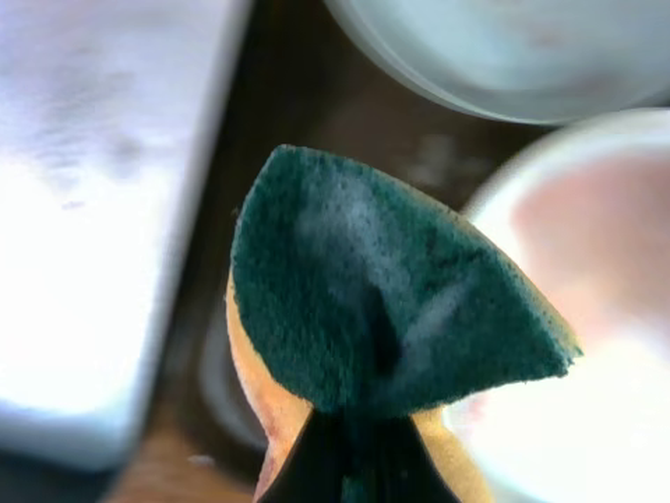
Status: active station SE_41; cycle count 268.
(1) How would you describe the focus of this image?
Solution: The object in the foreground is fairly sharp, while the background is heavily blurred.
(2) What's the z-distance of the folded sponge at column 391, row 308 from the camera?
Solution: Roughly 76 mm.
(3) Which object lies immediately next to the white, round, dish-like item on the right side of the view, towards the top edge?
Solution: A pale, rounded, dish-like object
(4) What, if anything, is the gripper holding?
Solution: A green and yellow sponge
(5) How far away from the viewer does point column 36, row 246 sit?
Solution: Roughly 189 mm.
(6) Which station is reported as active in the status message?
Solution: SE_41
